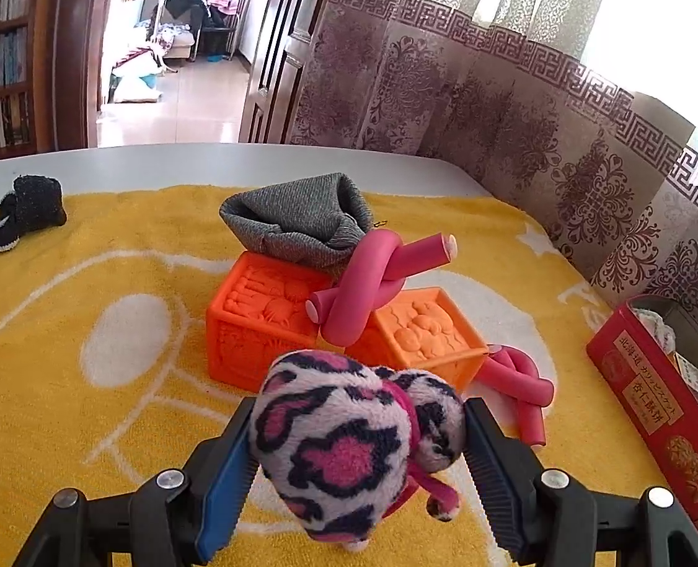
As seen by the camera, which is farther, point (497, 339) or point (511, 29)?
point (511, 29)

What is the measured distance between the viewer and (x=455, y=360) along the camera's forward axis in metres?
0.178

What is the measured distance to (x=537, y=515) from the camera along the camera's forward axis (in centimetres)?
6.4

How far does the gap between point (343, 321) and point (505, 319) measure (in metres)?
0.194

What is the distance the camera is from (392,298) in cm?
19.1

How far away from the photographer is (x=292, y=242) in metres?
0.192

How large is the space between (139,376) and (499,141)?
52.7cm

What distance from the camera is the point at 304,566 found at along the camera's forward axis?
13.0 cm

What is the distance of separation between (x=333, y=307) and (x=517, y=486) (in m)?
0.108

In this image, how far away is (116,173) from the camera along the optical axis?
0.339m

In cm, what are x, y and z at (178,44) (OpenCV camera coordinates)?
(-177.3, -248.9, 308.4)

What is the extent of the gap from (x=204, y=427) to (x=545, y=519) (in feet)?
0.523

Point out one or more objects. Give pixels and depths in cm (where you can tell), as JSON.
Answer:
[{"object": "small black shoe", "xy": [26, 213]}, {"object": "box", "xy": [667, 414], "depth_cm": 20.7}, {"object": "yellow towel", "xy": [16, 364]}, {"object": "white table", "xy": [170, 163], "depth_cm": 37.8}, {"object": "grey hat", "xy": [294, 225], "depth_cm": 19.9}, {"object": "pink-and-black leopard plush", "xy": [338, 441], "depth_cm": 8.7}]

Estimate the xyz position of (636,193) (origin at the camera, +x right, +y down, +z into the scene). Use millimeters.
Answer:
(378, -126, 389)

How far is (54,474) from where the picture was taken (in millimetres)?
123

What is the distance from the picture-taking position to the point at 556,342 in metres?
0.294

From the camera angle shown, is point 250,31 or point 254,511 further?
point 250,31

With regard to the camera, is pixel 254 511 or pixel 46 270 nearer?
pixel 254 511
